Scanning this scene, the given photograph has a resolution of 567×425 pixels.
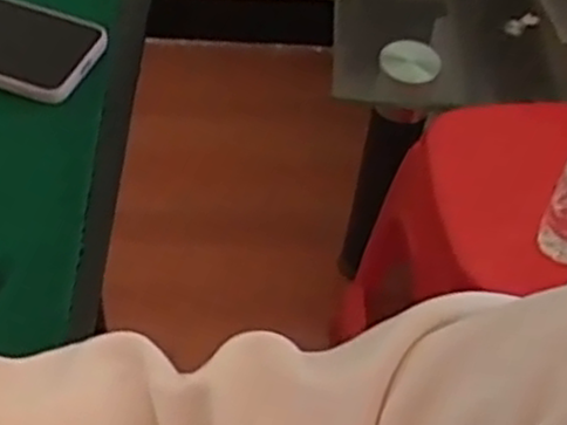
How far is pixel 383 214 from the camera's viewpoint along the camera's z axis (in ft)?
3.76

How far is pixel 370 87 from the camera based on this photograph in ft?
3.62

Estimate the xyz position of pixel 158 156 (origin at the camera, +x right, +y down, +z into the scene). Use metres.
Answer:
(-0.203, -0.091, 1.464)

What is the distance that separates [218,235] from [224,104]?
0.22 metres

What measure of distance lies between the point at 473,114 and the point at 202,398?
2.403ft

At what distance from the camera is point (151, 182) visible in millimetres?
1457

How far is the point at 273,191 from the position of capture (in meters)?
1.50

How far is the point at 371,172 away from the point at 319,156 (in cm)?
26.1

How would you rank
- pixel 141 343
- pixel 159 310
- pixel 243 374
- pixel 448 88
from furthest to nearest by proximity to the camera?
pixel 159 310 → pixel 448 88 → pixel 141 343 → pixel 243 374

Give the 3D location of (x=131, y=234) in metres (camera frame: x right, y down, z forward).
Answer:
(-0.245, 0.036, 1.450)

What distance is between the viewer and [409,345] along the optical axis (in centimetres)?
37.7

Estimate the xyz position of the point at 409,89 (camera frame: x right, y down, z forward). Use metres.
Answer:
(0.153, -0.150, 1.108)

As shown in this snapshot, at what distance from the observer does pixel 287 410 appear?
366 mm

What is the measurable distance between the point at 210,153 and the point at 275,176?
114 mm

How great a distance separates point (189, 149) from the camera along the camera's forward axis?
1479mm

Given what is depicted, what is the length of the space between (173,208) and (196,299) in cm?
15.2

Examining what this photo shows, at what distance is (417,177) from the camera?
1.11m

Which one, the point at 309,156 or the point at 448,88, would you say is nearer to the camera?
the point at 448,88

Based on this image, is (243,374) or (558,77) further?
(558,77)

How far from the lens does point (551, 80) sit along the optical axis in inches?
45.19

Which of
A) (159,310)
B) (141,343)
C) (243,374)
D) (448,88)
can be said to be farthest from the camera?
(159,310)
